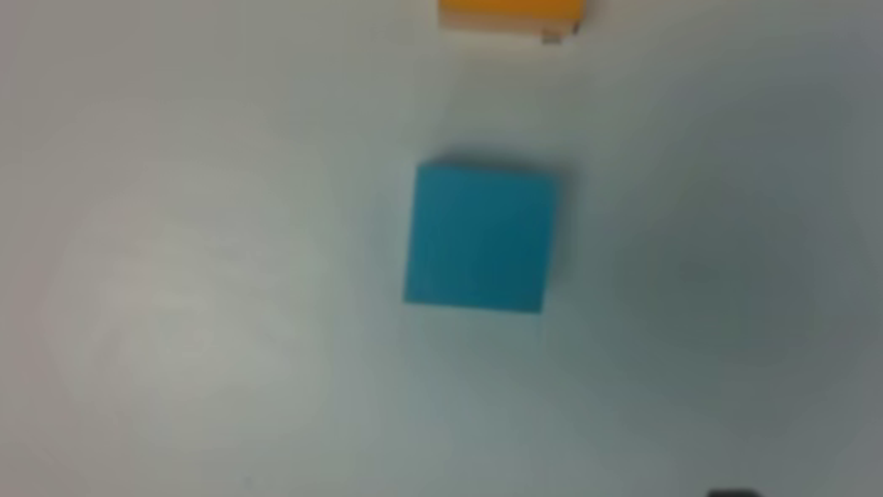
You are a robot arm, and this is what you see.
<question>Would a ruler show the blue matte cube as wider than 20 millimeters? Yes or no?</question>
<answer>Yes</answer>
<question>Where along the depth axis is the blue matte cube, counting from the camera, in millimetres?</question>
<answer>296 millimeters</answer>
